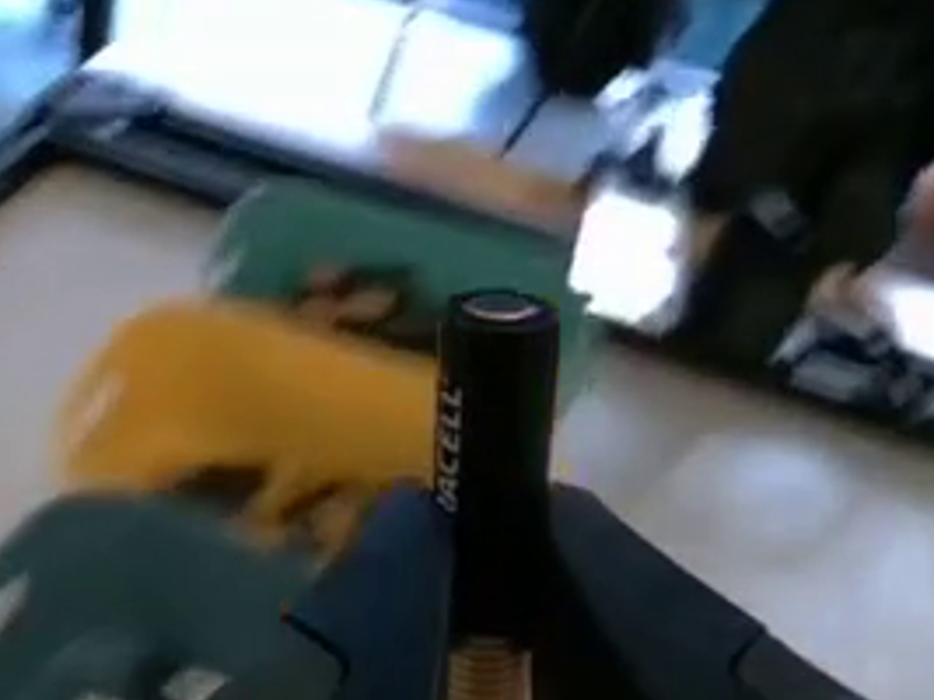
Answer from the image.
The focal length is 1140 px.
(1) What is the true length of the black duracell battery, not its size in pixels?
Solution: around 2.9 centimeters
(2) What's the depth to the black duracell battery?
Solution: around 9.5 centimeters
